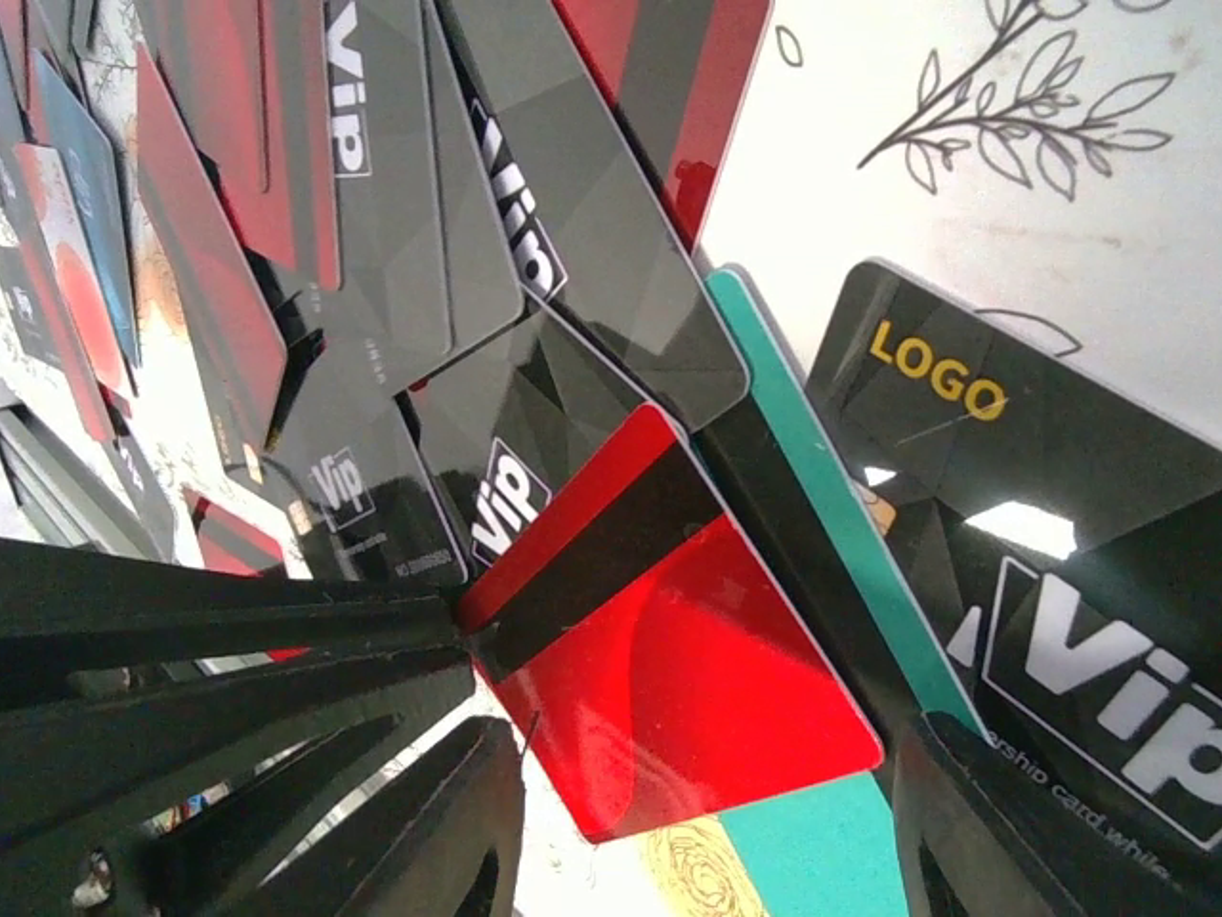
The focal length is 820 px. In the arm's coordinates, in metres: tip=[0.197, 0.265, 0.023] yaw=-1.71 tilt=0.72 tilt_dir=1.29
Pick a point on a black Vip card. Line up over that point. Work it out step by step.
Black Vip card: pixel (1207, 648)
Where the gripper would land: (800, 694)
Gap right in the image ≈ 0.042 m
Gap up in the image ≈ 0.024 m
Image right, in the arm's axes = (cos(yaw), sin(yaw)) = (cos(-1.71), sin(-1.71)) = (-0.139, -0.990)
Image up, in the arm's axes = (-sin(yaw), cos(yaw)) = (0.990, -0.139)
Move = gap right × image right + gap up × image up = 0.042 × (-0.139, -0.990) + 0.024 × (0.990, -0.139) = (0.018, -0.045) m
Goal = tip + move = (0.197, 0.265) + (0.018, -0.045) = (0.215, 0.220) m
Length of the move = √(0.018² + (-0.045)²) = 0.048 m
Lined up before the move (within 0.02 m)? 0.048 ≥ 0.02, so no
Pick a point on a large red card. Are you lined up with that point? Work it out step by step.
Large red card: pixel (650, 654)
Where the gripper would land: (800, 694)
Gap right in the image ≈ -0.028 m
Gap up in the image ≈ -0.005 m, ignoring height (the point only appears above the landing spot because of the viewpoint)
Image right, in the arm's axes = (cos(yaw), sin(yaw)) = (cos(-1.71), sin(-1.71)) = (-0.139, -0.990)
Image up, in the arm's axes = (-sin(yaw), cos(yaw)) = (0.990, -0.139)
Move = gap right × image right + gap up × image up = -0.028 × (-0.139, -0.990) + (-0.005) × (0.990, -0.139) = (-0.001, 0.028) m
Goal = tip + move = (0.197, 0.265) + (-0.001, 0.028) = (0.196, 0.293) m
Length of the move = √((-0.001)² + 0.028²) = 0.028 m
Lined up (within 0.02 m)? 0.028 ≥ 0.02, so no
